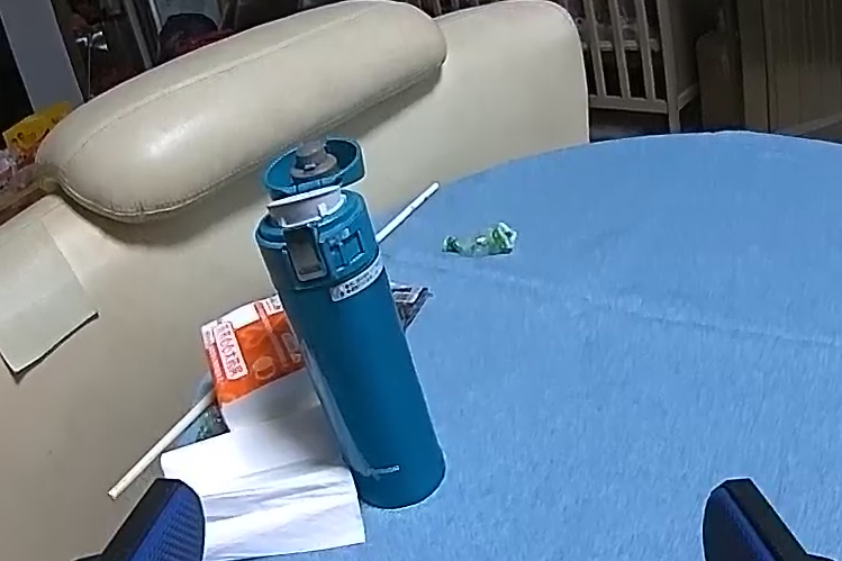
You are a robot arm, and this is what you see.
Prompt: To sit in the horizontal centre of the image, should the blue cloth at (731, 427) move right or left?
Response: Left.

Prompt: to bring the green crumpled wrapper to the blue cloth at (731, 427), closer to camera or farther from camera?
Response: Closer.

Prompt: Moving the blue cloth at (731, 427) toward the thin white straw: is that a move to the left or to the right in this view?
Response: Left.

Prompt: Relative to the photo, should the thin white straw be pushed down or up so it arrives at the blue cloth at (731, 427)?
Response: Down.

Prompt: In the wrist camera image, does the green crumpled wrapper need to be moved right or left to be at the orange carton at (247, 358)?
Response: Left.

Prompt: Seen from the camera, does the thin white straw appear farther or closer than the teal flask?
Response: Farther.

